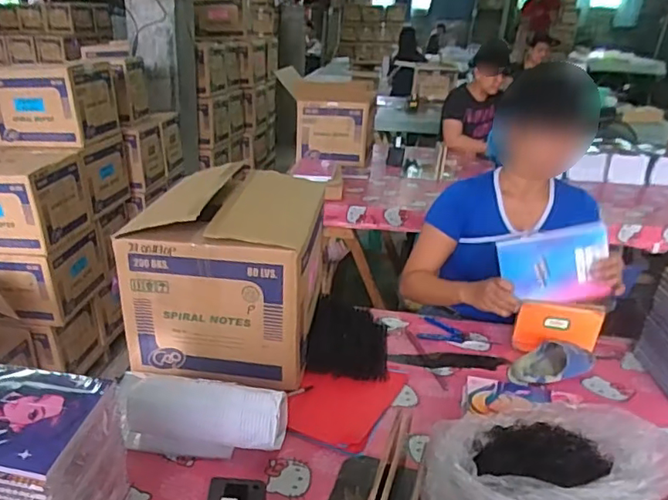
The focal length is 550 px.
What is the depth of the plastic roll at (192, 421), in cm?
89.8
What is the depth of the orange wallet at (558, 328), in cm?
116.1
